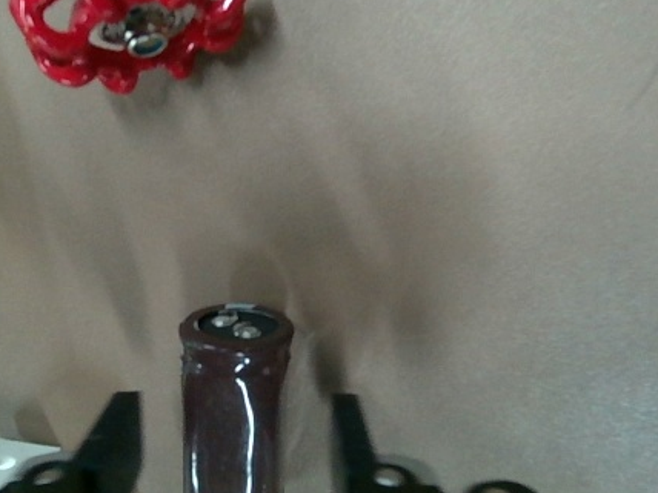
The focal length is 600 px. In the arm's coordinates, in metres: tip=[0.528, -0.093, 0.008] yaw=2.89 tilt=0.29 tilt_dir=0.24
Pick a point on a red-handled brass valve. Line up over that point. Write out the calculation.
Red-handled brass valve: at (129, 6)
Where the gripper would land: (233, 445)
Gap right in the image ≈ -0.007 m
Gap up in the image ≈ 0.112 m
Image right, in the arm's axes = (cos(yaw), sin(yaw)) = (cos(2.89), sin(2.89)) = (-0.969, 0.249)
Image up, in the arm's axes = (-sin(yaw), cos(yaw)) = (-0.249, -0.969)
Move = gap right × image right + gap up × image up = -0.007 × (-0.969, 0.249) + 0.112 × (-0.249, -0.969) = (-0.021, -0.110) m
Target = tip + move = (0.528, -0.093) + (-0.021, -0.110) = (0.507, -0.203) m
Length of the move = √((-0.021)² + (-0.110)²) = 0.112 m
Lined up before the move (within 0.02 m)? 0.112 ≥ 0.02, so no
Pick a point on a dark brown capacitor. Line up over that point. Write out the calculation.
Dark brown capacitor: at (232, 435)
Where the gripper would land: (233, 445)
Gap right in the image ≈ 0.005 m
Gap up in the image ≈ 0.010 m
Image right, in the arm's axes = (cos(yaw), sin(yaw)) = (cos(2.89), sin(2.89)) = (-0.969, 0.249)
Image up, in the arm's axes = (-sin(yaw), cos(yaw)) = (-0.249, -0.969)
Move = gap right × image right + gap up × image up = 0.005 × (-0.969, 0.249) + 0.010 × (-0.249, -0.969) = (-0.007, -0.008) m
Target = tip + move = (0.528, -0.093) + (-0.007, -0.008) = (0.521, -0.101) m
Length of the move = √((-0.007)² + (-0.008)²) = 0.011 m
Lined up before the move (within 0.02 m)? 0.011 < 0.02, so yes
